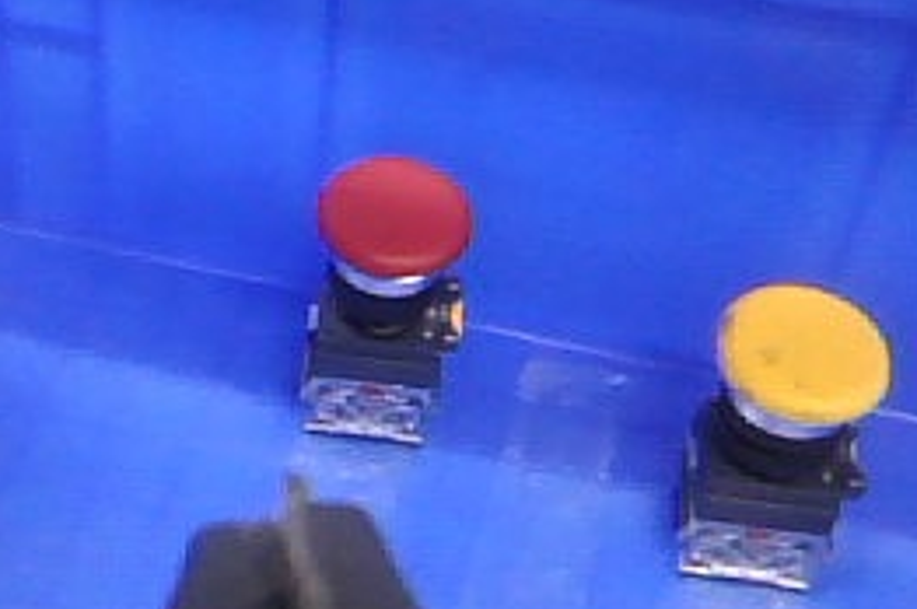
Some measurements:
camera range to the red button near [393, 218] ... 425 mm
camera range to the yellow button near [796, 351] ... 397 mm
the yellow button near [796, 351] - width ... 39 mm
